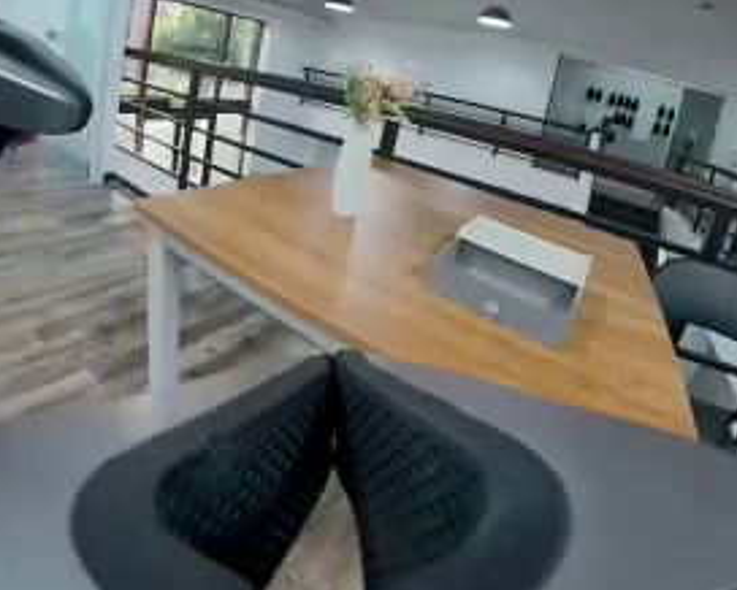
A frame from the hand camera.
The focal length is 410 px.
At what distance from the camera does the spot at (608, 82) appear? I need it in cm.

592

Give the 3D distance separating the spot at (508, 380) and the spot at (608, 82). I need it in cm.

756

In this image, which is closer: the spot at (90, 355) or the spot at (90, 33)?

spot at (90, 355)

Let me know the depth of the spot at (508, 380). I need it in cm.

59

